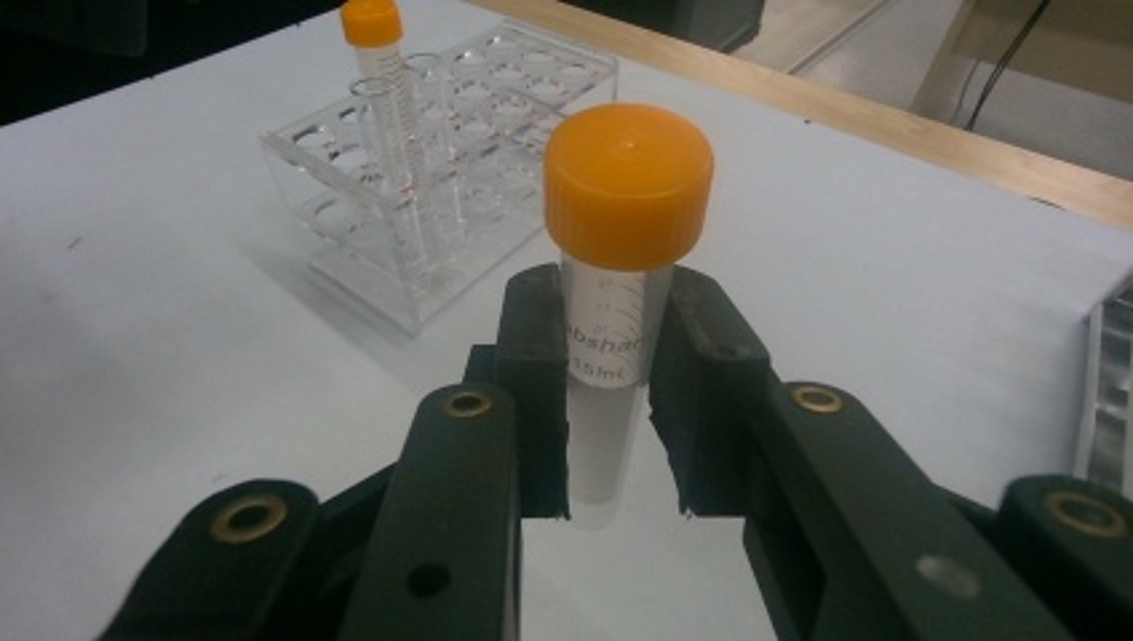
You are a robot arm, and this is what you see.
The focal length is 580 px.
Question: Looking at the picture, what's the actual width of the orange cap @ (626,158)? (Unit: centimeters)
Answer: 1.8 centimeters

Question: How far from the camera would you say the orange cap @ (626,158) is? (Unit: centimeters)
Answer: 6.3 centimeters

